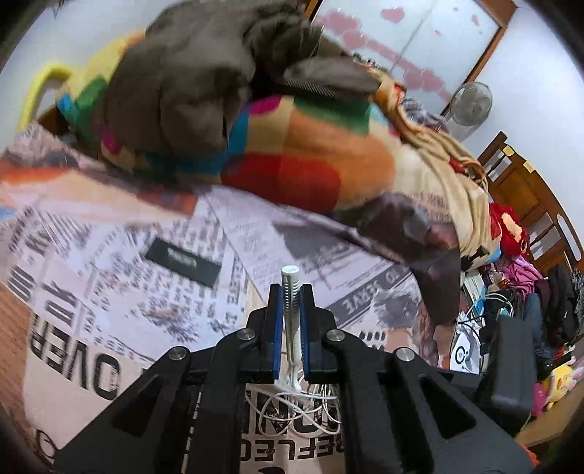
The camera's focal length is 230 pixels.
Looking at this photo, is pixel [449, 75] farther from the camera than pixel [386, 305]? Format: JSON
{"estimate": true}
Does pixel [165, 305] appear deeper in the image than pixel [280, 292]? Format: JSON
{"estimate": true}
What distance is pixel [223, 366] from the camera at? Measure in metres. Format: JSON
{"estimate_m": 0.060}
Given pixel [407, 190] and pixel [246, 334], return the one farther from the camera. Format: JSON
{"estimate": "pixel [407, 190]"}
